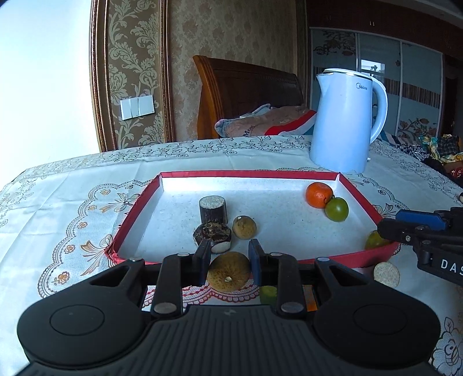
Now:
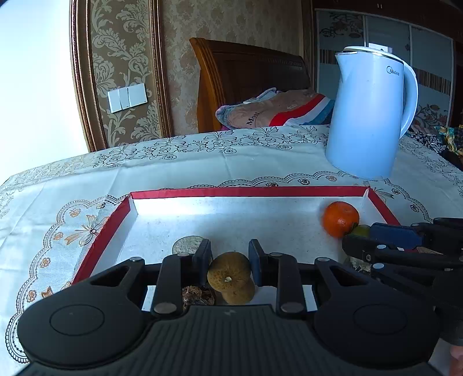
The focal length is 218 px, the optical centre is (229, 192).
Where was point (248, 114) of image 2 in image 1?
[245, 127]
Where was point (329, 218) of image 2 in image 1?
[309, 192]
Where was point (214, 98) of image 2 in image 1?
[214, 112]
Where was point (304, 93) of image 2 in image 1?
[297, 109]
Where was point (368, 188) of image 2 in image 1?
[339, 173]
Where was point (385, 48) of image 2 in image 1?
[378, 65]
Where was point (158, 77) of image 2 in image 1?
[164, 90]
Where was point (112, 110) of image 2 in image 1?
[123, 117]
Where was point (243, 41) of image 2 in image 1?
[241, 59]
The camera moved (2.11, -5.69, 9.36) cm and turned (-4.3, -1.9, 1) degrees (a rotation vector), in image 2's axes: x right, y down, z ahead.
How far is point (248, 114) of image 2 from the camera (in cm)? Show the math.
Same point in image 1: (245, 127)
Lens distortion: small
With the camera's turn undone = (245, 127) rotated by (4.3, 1.9, -1) degrees = (251, 108)
Shift in y = 108 - 114 = -6 px, too small to triangulate
Depth ≈ 101.1 cm
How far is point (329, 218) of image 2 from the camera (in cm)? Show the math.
Same point in image 1: (309, 192)
Lens distortion: too large to triangulate
Depth ≈ 21.8 cm
